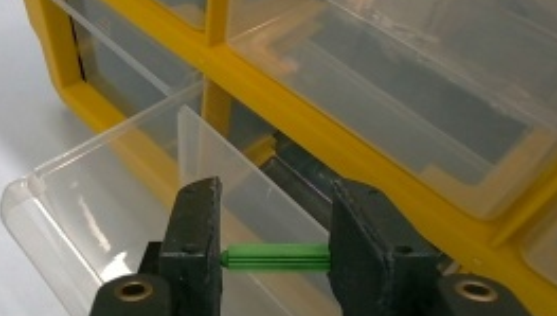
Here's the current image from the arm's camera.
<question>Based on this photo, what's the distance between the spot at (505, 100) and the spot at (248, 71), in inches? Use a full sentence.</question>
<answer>The direct distance between the spot at (505, 100) and the spot at (248, 71) works out to 3.5 in.</answer>
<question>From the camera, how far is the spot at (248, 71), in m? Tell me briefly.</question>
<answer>The spot at (248, 71) sits 0.177 m from the camera.</answer>
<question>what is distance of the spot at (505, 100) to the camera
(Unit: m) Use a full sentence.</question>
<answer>Seen from the camera, the spot at (505, 100) lies at a depth of 0.119 m.</answer>
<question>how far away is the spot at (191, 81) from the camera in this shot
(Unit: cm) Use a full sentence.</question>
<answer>From where the picture was taken, the spot at (191, 81) is about 19.4 cm away.</answer>
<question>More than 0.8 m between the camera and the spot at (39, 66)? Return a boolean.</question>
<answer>False</answer>
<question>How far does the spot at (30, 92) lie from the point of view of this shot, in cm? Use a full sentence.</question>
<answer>From the lens, the spot at (30, 92) is about 31.4 cm away.</answer>
